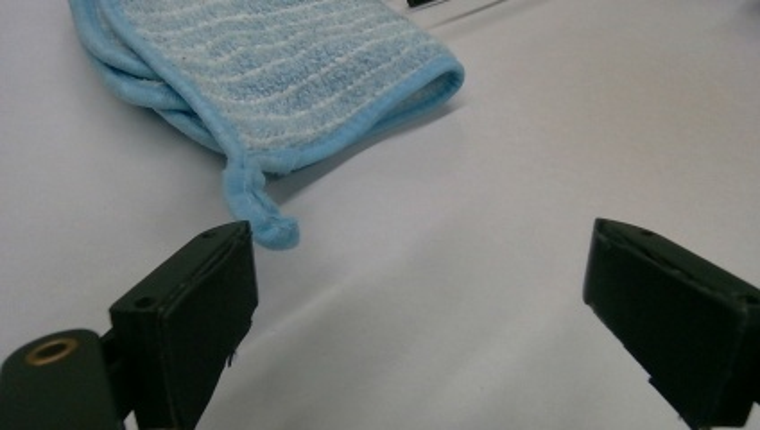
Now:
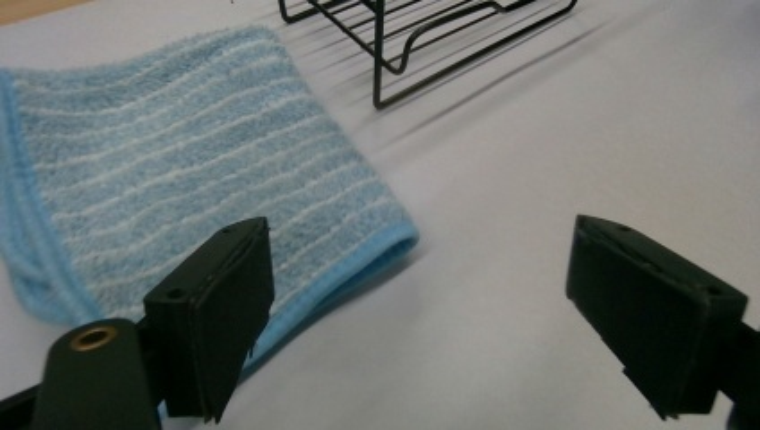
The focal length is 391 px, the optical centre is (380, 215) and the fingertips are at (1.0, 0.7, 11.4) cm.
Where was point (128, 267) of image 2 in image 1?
[211, 72]
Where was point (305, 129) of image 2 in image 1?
[356, 0]
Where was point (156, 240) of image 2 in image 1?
[234, 58]
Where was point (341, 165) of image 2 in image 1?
[392, 21]
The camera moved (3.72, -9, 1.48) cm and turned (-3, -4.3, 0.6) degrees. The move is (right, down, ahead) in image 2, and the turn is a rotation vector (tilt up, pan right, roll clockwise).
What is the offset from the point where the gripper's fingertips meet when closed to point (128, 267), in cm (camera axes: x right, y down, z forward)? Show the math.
In image 1: (211, 72)
Lens distortion: small
Without the rotation = (211, 72) rotated by (3, 4.3, -0.6) degrees = (240, 55)
Disparity in y = 55 − 267 = -212 px
Pixels from centre = 55 − 215 = -160 px
Depth = (focal length × move down − pixels from centre × move ahead) ÷ disparity = (391 × (-9) − (-160) × 1.48) ÷ (-212) = (-3519 − (-236.8)) ÷ (-212) = -3282.2 ÷ (-212) = 15.5 cm
Right of the camera = (x − centre x) × depth ÷ focal length = (128 − 380) × 15.5 ÷ 391 = -10.0 cm
Down from the camera = (y − centre y) × depth ÷ focal length = (267 − 215) × 15.5 ÷ 391 = 2.1 cm
Offset = (right, down, depth) − fingertips = (-10.0, 2.1, 15.5) − (1.0, 0.7, 11.4) = (-11.0, 1.4, 4.1) cm
If I closed now, would that point be between the fingertips? no
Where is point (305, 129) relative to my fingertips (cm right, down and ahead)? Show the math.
In image 1: (356, 0)
Lens distortion: small
Without the rotation = (356, 0) rotated by (3, 4.3, -0.6) degrees = (383, -27)
Disparity in y = -27 − 129 = -156 px
Pixels from centre = -27 − 215 = -242 px
Depth = (focal length × move down − pixels from centre × move ahead) ÷ disparity = (391 × (-9) − (-242) × 1.48) ÷ (-156) = (-3519 − (-358.16)) ÷ (-156) = -3160.84 ÷ (-156) = 20.3 cm
Right of the camera = (x − centre x) × depth ÷ focal length = (305 − 380) × 20.3 ÷ 391 = -3.9 cm
Down from the camera = (y − centre y) × depth ÷ focal length = (129 − 215) × 20.3 ÷ 391 = -4.5 cm
Offset = (right, down, depth) − fingertips = (-3.9, -4.5, 20.3) − (1.0, 0.7, 11.4) = (-4.9, -5.2, 8.9) cm
If I closed now, would that point be between the fingertips? no
